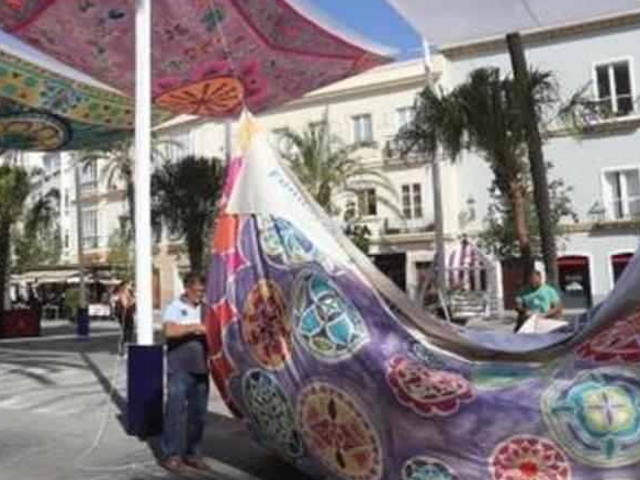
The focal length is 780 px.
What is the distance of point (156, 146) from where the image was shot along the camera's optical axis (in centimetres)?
3679

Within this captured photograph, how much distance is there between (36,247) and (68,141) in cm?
4169

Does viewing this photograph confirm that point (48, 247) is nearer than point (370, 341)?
No

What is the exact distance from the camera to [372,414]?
525 centimetres

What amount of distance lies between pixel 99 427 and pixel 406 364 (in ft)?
15.7

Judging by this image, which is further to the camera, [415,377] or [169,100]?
[169,100]

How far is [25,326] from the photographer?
2444 centimetres

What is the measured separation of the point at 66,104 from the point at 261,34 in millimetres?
5027

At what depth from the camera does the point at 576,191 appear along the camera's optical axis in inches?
1437

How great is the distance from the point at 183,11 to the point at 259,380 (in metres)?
7.23

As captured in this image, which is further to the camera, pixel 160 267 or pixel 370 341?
pixel 160 267

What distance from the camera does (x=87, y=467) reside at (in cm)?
686

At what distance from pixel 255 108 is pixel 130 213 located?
24097 mm

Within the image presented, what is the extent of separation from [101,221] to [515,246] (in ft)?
99.2

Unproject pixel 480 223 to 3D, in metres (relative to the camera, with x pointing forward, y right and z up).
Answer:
(37.91, 7.46, 0.81)

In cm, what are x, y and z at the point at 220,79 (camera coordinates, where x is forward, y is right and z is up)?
(1405, -184, 293)

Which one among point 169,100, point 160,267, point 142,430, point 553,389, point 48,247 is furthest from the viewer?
point 48,247

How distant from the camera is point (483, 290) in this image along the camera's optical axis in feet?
111

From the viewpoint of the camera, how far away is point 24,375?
44.1ft

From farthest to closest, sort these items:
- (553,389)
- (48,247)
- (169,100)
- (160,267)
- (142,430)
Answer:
1. (48,247)
2. (160,267)
3. (169,100)
4. (142,430)
5. (553,389)

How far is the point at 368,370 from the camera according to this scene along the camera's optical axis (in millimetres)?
5283

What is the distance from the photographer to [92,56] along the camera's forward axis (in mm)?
12387

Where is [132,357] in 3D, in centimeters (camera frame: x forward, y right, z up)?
(783, -192, -120)
